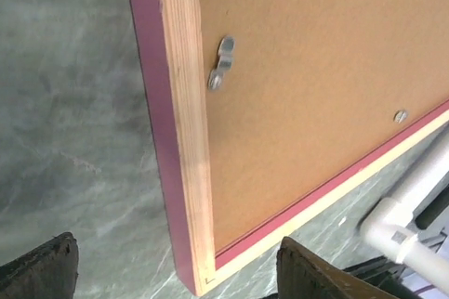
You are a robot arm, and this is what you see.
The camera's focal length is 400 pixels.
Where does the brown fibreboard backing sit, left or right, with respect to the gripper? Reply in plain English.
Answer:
The brown fibreboard backing? right.
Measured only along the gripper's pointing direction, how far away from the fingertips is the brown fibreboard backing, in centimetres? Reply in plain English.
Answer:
Around 12.6 cm forward.
